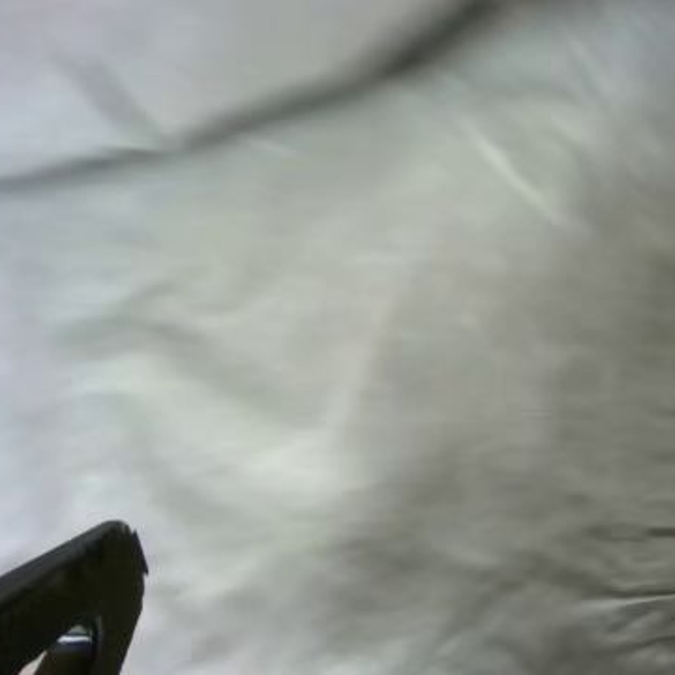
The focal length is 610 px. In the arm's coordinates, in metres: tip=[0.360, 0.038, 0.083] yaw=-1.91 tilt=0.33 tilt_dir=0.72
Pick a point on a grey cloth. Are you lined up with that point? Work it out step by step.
Grey cloth: at (424, 334)
Spot straight below the gripper: (518, 371)
Error right in the picture ≈ -0.030 m
Error up in the picture ≈ 0.010 m
Picture right, in the arm's axes = (cos(yaw), sin(yaw)) = (cos(-1.91), sin(-1.91)) = (-0.333, -0.943)
Picture up, in the arm's axes = (-sin(yaw), cos(yaw)) = (0.943, -0.333)
Move = error right · picture right + error up · picture up = -0.030 · (-0.333, -0.943) + 0.010 · (0.943, -0.333) = (0.019, 0.025) m
New position = tip + move = (0.360, 0.038) + (0.019, 0.025) = (0.379, 0.063) m
Length of the move = √(0.019² + 0.025²) = 0.031 m
Lined up (within 0.02 m)? 0.031 ≥ 0.02, so no
